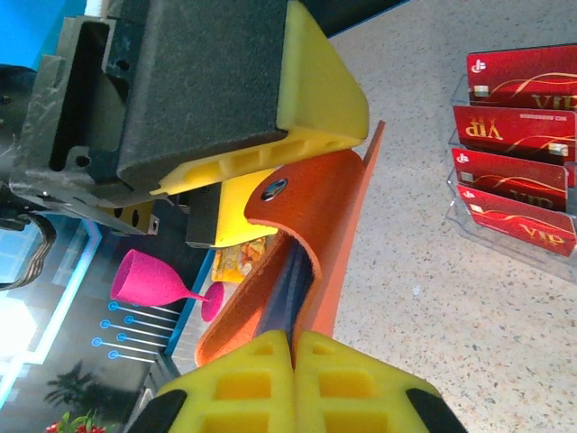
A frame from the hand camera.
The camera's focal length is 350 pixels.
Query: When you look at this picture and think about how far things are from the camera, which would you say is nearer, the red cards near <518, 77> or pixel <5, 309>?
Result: The red cards near <518, 77>.
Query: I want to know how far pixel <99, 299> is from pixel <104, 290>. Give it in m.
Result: roughly 0.017 metres
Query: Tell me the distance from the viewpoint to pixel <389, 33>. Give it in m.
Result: Roughly 0.546 metres from the viewpoint.
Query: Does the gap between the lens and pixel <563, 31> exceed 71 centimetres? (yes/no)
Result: no
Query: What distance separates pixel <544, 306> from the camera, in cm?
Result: Somewhere near 25.5 centimetres.
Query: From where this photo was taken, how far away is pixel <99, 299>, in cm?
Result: Its depth is about 66.7 centimetres.
